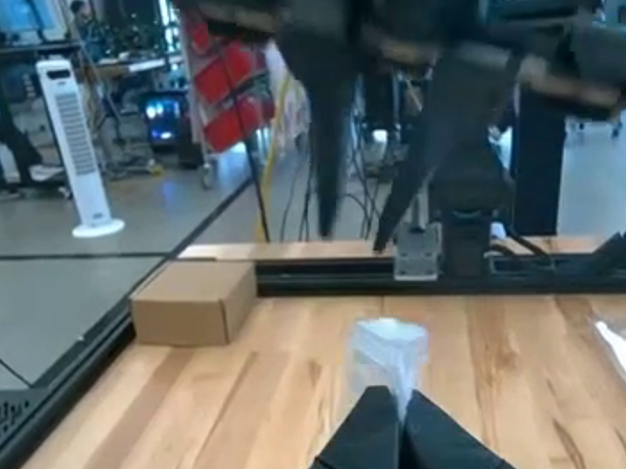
the cardboard box at (x=191, y=306) physical width: 0.127 metres
the cardboard box at (x=191, y=306) camera distance: 0.587 metres
